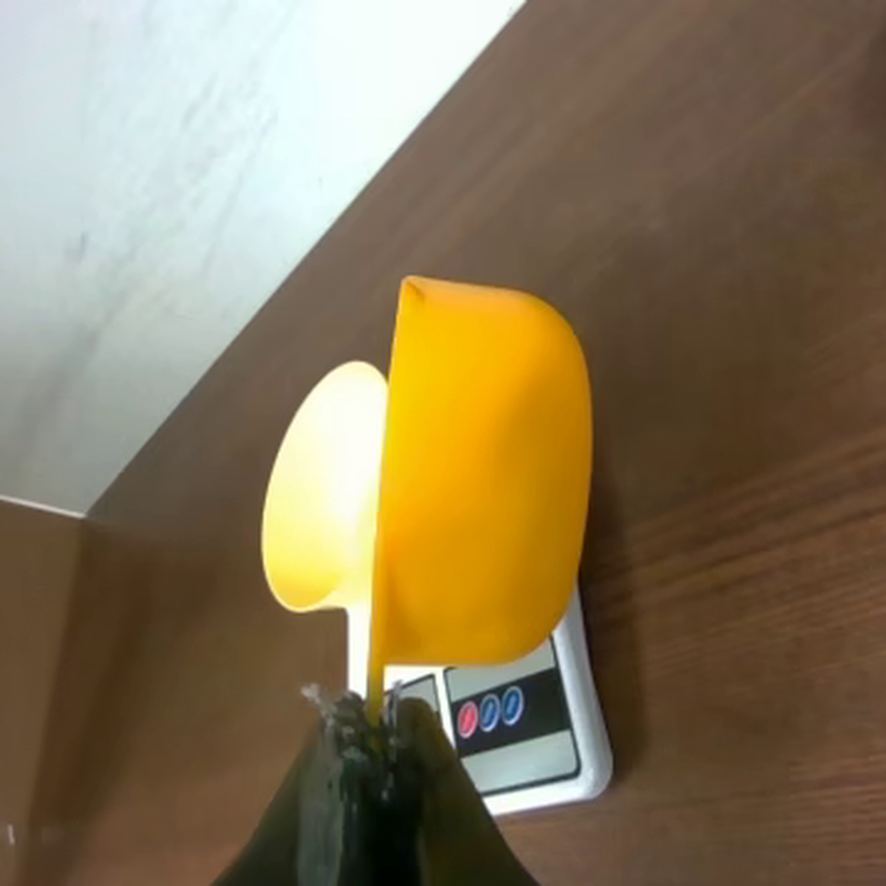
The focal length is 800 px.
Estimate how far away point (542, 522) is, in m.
0.108
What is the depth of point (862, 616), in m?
0.242
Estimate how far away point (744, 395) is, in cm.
30.0
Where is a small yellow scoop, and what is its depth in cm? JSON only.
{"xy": [427, 500], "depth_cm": 10.4}
